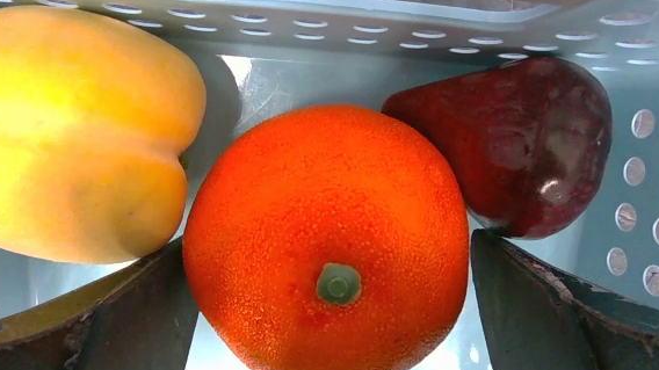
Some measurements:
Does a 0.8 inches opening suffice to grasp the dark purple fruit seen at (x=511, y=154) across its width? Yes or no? no
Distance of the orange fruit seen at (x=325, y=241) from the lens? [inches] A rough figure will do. 4 inches.
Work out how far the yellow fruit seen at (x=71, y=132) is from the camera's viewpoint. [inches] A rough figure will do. The yellow fruit seen at (x=71, y=132) sits about 4 inches away.
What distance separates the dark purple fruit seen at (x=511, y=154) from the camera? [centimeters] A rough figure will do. The depth is 11 centimeters.
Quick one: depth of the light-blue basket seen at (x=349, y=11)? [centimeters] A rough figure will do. I'd estimate 10 centimeters.
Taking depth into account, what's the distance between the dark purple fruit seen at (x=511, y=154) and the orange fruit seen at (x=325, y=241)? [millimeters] They're about 51 millimeters apart.
